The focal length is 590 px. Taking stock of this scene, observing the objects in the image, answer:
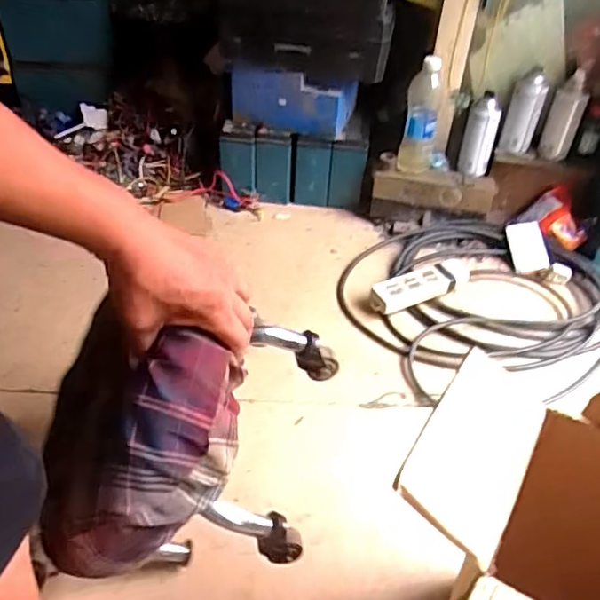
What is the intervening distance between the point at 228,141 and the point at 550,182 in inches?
27.20

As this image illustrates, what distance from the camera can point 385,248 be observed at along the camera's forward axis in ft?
3.948

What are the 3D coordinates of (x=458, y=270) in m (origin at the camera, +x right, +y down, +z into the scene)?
(0.316, -0.059, 1.174)

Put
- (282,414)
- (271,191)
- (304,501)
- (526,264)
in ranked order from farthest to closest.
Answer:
1. (271,191)
2. (526,264)
3. (282,414)
4. (304,501)

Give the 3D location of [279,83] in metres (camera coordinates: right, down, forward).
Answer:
(-0.042, -0.432, 1.174)

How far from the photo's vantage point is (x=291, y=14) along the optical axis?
1.079 m

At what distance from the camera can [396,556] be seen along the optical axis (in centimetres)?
73.7

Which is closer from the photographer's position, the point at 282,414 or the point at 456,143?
the point at 282,414

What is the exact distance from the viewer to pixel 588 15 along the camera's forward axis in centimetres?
112.2

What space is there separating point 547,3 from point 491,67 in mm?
144

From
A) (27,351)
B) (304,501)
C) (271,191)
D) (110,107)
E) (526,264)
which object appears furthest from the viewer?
(110,107)

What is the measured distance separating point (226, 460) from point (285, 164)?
87.7 centimetres

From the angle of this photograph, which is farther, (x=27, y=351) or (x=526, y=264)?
(x=526, y=264)

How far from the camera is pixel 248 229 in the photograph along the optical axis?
1.257 metres

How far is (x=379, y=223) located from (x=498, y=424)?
1.702 ft

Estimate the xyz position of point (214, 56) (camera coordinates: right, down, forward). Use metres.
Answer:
(-0.204, -0.579, 1.398)

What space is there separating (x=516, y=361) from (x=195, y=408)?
68.3 cm

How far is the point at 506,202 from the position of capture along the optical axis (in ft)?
4.221

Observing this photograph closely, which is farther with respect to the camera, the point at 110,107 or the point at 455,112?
the point at 110,107

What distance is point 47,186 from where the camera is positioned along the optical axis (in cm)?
40.9

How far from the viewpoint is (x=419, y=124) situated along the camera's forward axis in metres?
1.178

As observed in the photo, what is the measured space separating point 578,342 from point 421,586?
551mm

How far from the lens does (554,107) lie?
116.9 centimetres
